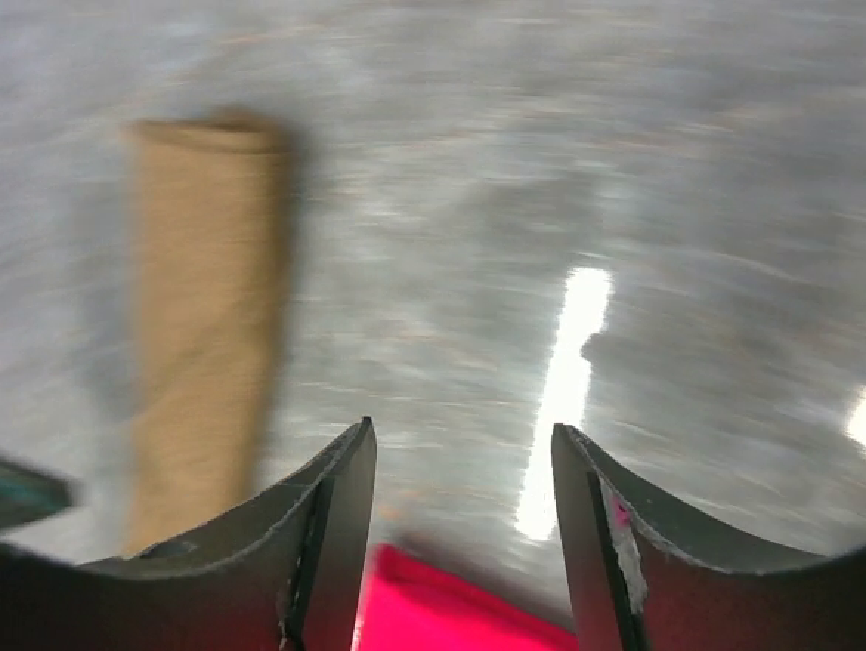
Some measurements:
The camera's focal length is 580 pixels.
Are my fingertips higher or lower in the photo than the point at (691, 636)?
Higher.
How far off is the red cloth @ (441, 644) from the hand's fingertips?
4.8 inches.
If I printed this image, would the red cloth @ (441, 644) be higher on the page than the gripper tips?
No.
